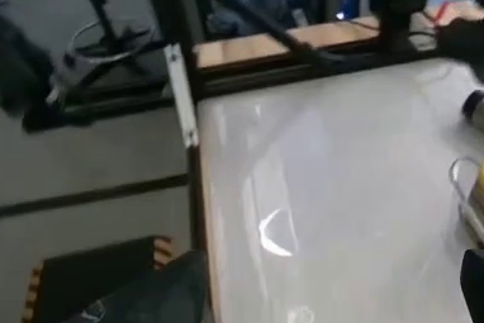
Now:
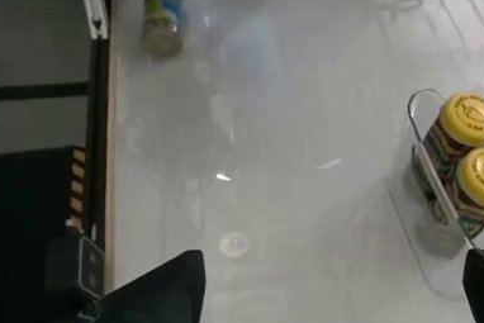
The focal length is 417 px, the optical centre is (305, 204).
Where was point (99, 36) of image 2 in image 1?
[191, 144]
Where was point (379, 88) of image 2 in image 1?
[424, 158]
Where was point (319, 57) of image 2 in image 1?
[370, 139]
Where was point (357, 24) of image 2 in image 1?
[398, 107]
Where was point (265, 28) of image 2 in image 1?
[321, 121]
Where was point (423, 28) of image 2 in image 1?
[456, 103]
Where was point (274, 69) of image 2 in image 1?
[333, 153]
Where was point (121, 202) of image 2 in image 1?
[222, 273]
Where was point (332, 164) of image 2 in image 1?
[392, 226]
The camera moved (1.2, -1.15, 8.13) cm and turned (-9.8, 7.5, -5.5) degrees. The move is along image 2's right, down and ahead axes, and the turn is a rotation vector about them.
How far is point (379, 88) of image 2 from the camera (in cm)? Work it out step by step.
Match in image 1: (424, 158)
Lens distortion: small
Without the rotation = (424, 158) rotated by (9.8, -7.5, 5.5) degrees = (377, 95)
Parallax in y = 95 - 88 = 7 px, too small to triangulate
Depth by eye ~ 50.2 cm
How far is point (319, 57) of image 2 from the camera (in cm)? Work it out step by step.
Match in image 1: (370, 139)
Lens distortion: small
Without the rotation = (370, 139) rotated by (9.8, -7.5, 5.5) degrees = (326, 69)
Parallax in y = 69 - 57 = 12 px
Pixels from centre = 69 - 204 = -135 px
Depth = (focal length * move down - pixels from centre * move ahead) / parallax = (417 * (-1.15) - (-135) * 8.13) / 12 = (-479.55 - (-1097.55)) / 12 = 618 / 12 = 51.5 cm
